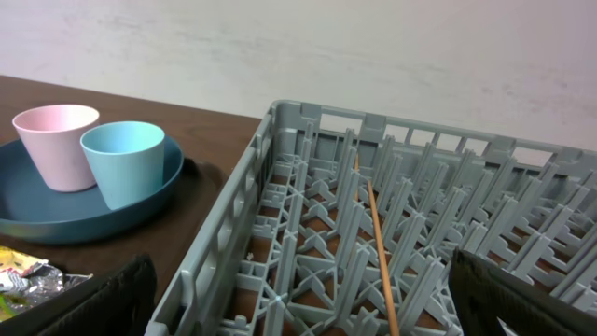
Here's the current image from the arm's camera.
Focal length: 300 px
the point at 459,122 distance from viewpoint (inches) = 22.4
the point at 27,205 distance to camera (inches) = 12.6
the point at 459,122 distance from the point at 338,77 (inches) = 9.7
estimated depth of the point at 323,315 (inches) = 9.7
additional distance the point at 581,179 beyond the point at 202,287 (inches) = 9.0
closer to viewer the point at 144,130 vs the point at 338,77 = point at 144,130
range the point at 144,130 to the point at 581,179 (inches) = 22.9
